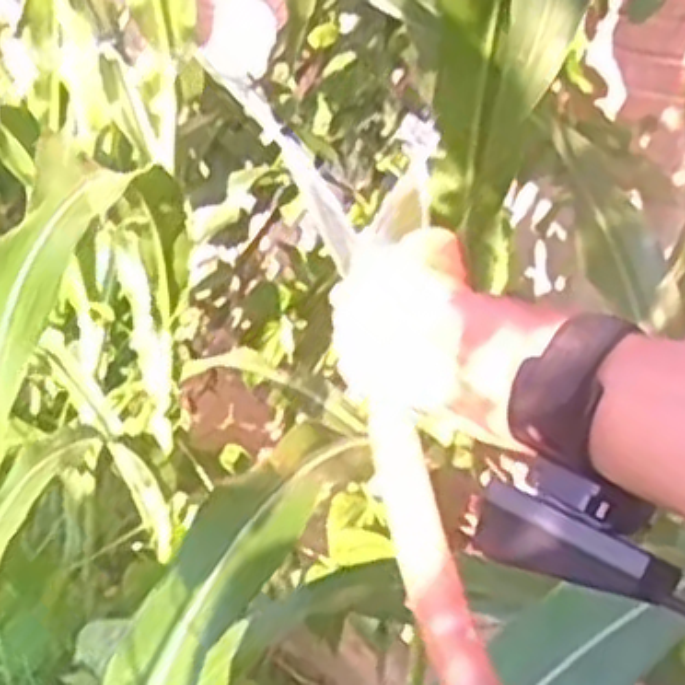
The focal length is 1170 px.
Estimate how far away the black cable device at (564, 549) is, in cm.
42.4
